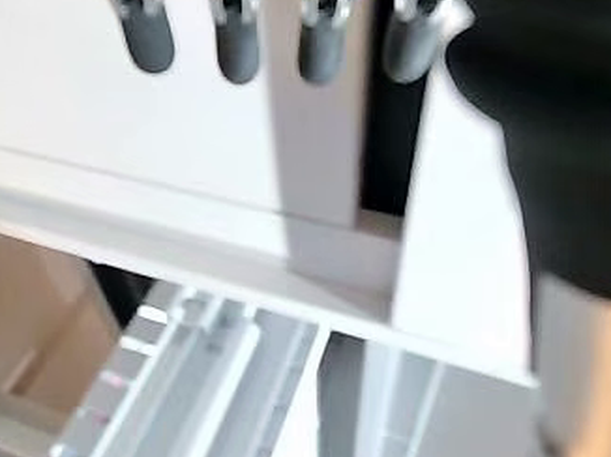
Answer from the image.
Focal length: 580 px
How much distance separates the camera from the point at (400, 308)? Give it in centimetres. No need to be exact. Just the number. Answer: 32
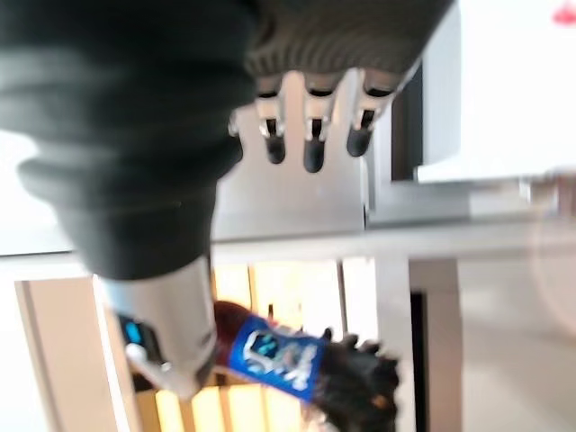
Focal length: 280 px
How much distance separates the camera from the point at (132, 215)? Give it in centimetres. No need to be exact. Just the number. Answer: 6
